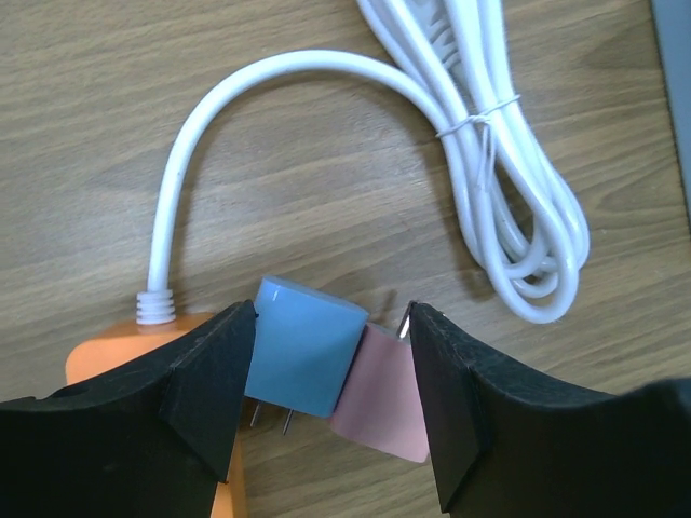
If your gaze crosses the photo side to side and lands on the pale blue power strip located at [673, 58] earlier than the pink charger, which edge is it heading toward, left or right?
A) left
B) right
-> A
If the camera image were accidentally flipped horizontally twice, which side of the gripper would the pale blue power strip be on, right or left?
A) left
B) right
-> B
Viewing this photo on a small screen that starts at the top and scrolls down, which of the pink charger or the blue plug comes into view last?
A) the blue plug
B) the pink charger
-> B
